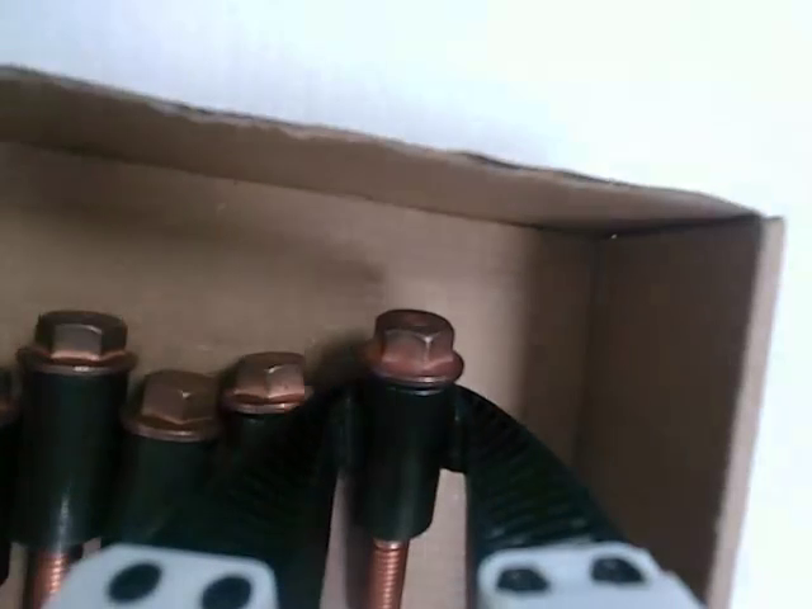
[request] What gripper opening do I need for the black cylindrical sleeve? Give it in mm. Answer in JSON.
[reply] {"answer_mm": 17}
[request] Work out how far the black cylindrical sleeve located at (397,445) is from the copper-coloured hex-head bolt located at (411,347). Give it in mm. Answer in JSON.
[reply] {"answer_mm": 21}
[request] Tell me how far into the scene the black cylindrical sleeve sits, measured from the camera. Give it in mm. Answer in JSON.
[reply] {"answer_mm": 114}
